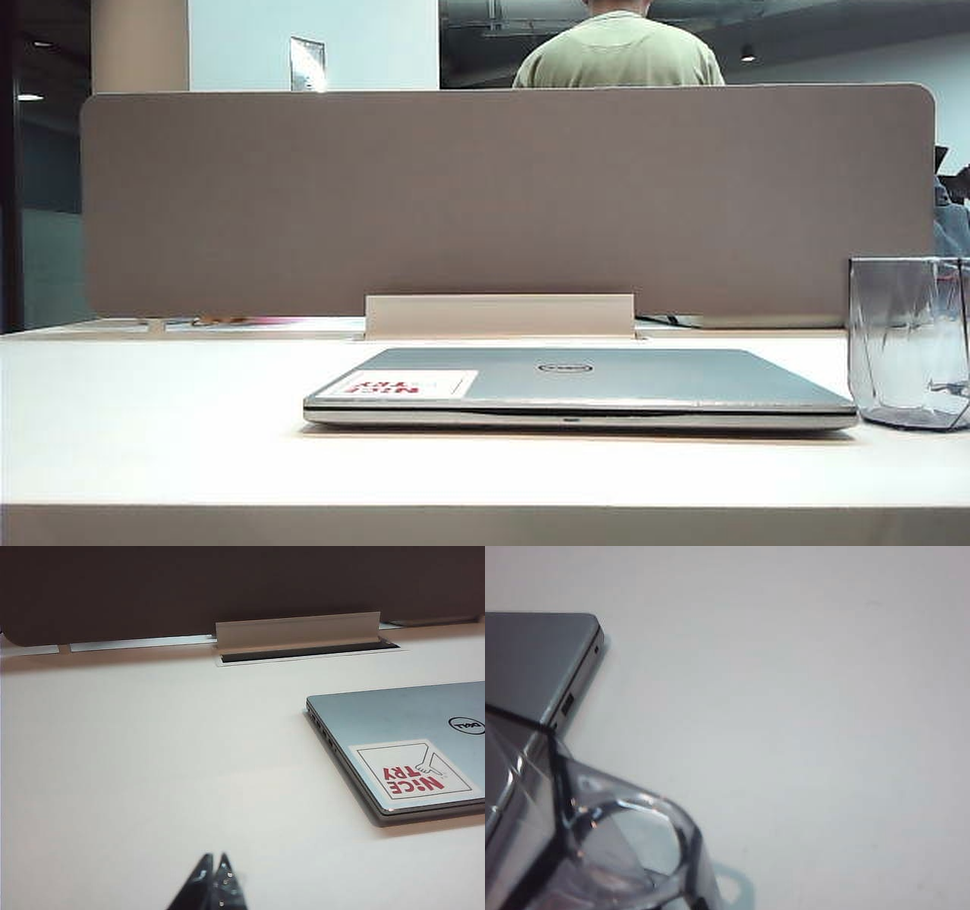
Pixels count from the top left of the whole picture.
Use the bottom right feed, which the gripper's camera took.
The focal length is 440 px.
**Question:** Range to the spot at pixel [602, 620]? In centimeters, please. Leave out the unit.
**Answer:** 31.3

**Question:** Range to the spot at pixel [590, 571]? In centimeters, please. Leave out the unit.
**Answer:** 35.4

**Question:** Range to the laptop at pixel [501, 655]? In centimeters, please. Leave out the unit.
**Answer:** 27.3

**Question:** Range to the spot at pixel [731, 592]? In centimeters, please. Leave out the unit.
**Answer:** 30.8

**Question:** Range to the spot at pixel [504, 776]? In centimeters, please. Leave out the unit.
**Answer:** 21.5

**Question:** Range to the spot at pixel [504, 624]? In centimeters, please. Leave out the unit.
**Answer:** 29.3

